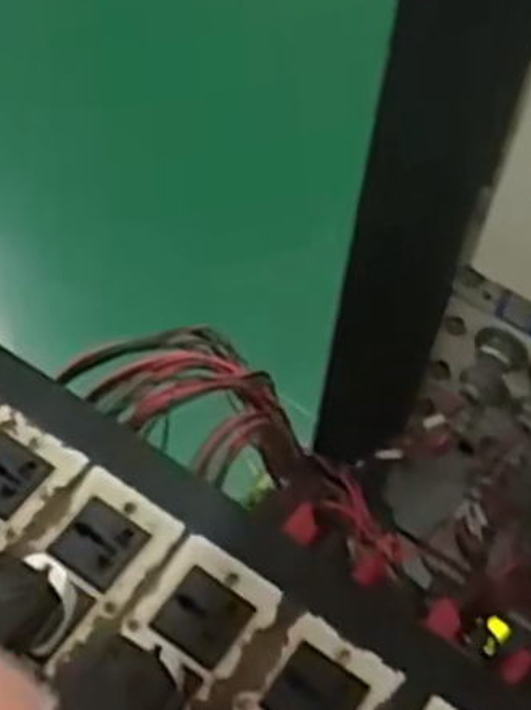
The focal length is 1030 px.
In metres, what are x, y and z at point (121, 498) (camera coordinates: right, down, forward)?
(-0.080, 0.079, 0.577)

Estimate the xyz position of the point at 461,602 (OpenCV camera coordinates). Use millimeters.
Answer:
(116, 146, 612)

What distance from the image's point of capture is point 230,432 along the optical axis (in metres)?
0.677

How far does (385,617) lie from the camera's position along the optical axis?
0.555 meters

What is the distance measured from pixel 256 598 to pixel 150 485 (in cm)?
9.6

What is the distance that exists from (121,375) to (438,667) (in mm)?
281

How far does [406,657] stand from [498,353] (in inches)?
6.66

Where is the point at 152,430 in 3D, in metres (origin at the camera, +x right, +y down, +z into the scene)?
(-0.071, 0.047, 0.647)

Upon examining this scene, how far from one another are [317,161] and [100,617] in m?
0.601

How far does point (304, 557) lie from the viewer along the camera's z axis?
59.0cm

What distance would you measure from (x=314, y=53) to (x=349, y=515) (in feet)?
1.402

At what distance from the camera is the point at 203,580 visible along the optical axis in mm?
552

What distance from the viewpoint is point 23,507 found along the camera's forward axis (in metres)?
0.575

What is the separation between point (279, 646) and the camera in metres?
0.537

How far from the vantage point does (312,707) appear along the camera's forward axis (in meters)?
0.515

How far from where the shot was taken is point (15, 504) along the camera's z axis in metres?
0.578

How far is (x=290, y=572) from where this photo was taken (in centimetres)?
56.4
